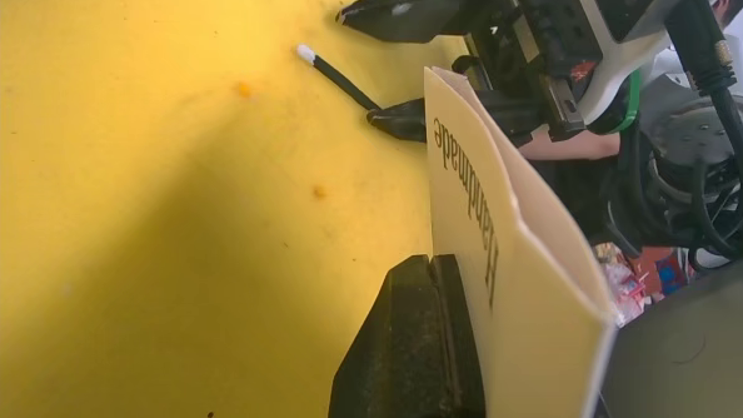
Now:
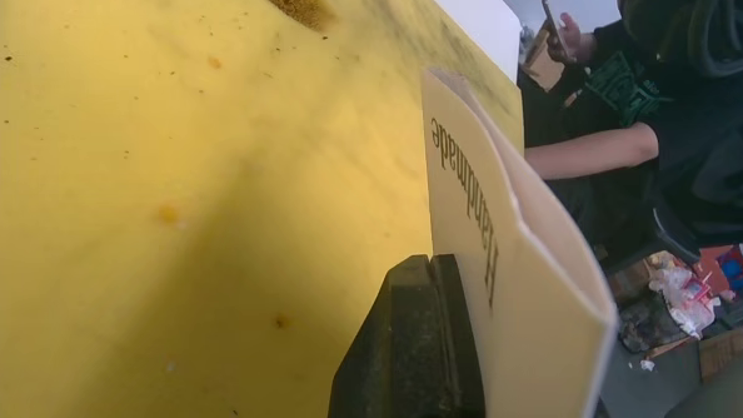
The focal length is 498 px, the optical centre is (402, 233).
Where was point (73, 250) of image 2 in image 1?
[180, 98]
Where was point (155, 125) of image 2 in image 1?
[235, 16]
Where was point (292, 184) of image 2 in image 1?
[330, 91]
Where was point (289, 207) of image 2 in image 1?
[328, 108]
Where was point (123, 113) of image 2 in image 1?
[212, 0]
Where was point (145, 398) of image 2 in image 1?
[227, 218]
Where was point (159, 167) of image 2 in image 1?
[237, 50]
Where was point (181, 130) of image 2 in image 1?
[253, 25]
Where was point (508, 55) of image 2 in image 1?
hidden
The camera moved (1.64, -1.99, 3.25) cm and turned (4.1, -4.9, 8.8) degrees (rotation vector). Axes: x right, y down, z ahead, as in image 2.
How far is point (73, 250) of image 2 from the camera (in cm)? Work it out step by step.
In image 1: (180, 98)
Lens distortion: small
Without the rotation = (180, 98) rotated by (-4.1, 4.9, -8.8) degrees = (218, 170)
Parallax in x = 218 - 73 = 145 px
Pixels from centre = 218 - 402 = -184 px
Depth = (focal length · move right - pixels from centre · move ahead) / parallax = (498 · 1.64 - (-184) · 3.25) / 145 = (816.72 - (-598)) / 145 = 1414.72 / 145 = 9.8 cm
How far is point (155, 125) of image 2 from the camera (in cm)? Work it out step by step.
In image 1: (235, 16)
Lens distortion: small
Without the rotation = (235, 16) rotated by (-4.1, 4.9, -8.8) degrees = (258, 85)
Parallax in x = 258 - 155 = 103 px
Pixels from centre = 258 - 402 = -144 px
Depth = (focal length · move right - pixels from centre · move ahead) / parallax = (498 · 1.64 - (-144) · 3.25) / 103 = (816.72 - (-468)) / 103 = 1284.72 / 103 = 12.5 cm
